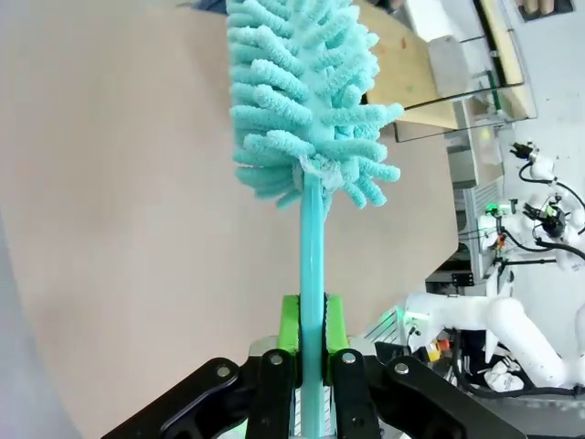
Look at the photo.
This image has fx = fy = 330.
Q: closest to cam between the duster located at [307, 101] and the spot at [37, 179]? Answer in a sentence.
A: Weighing the duster located at [307, 101] against the spot at [37, 179] for camera distance, the nearer is the duster located at [307, 101].
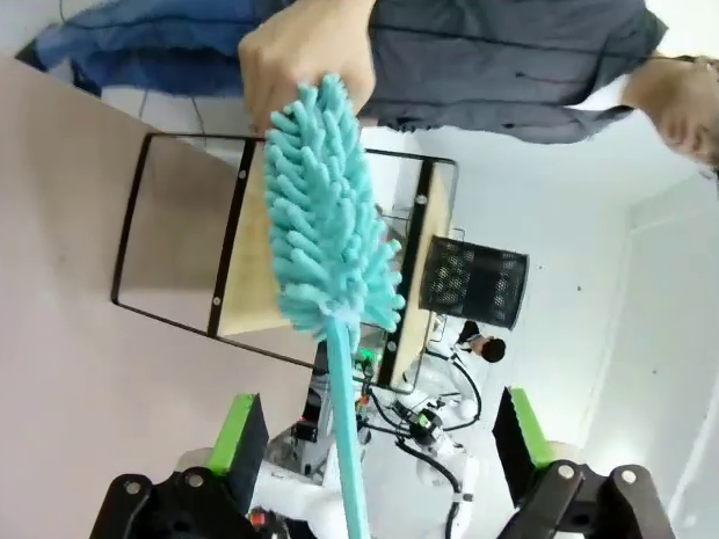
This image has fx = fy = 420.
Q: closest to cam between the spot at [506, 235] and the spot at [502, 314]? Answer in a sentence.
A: Weighing the spot at [506, 235] against the spot at [502, 314] for camera distance, the nearer is the spot at [502, 314].
